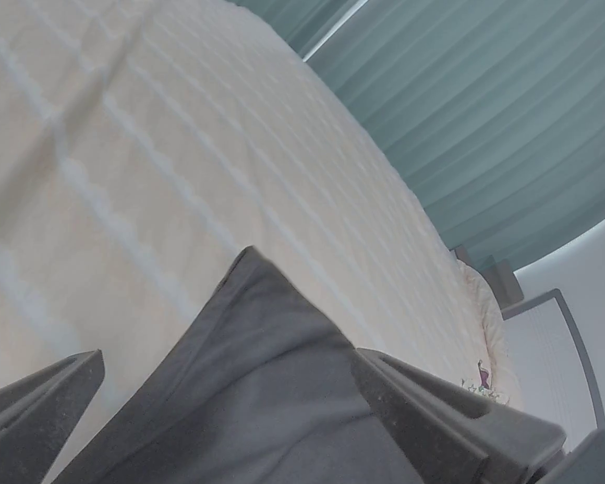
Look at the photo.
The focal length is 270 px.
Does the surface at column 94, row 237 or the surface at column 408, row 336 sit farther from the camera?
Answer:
the surface at column 408, row 336
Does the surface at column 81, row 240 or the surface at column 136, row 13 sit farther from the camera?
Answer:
the surface at column 136, row 13
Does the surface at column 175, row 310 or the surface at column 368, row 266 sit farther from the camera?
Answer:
the surface at column 368, row 266
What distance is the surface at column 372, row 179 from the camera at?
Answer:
0.752 meters
